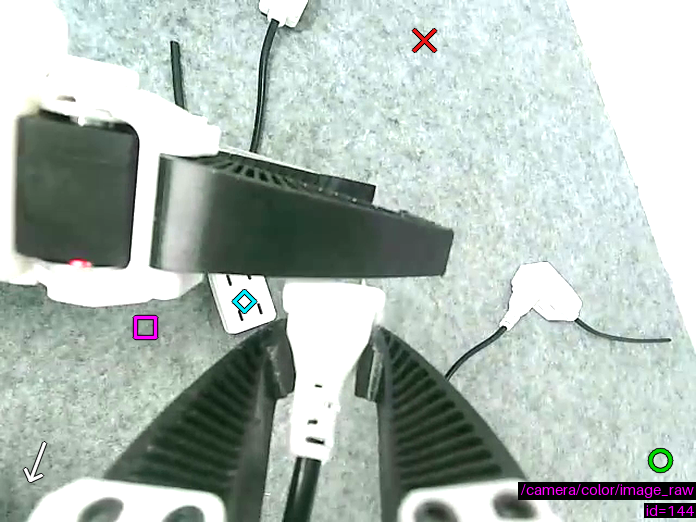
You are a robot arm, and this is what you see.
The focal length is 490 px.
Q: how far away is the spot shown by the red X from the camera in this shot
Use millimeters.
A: About 386mm
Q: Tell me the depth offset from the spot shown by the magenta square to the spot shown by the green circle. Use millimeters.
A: About 146mm
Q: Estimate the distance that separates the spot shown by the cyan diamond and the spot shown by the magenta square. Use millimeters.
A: About 58mm
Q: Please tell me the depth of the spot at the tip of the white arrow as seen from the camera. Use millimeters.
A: About 257mm
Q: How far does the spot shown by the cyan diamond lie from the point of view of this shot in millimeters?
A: About 291mm
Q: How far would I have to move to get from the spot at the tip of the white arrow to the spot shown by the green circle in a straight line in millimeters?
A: About 476mm
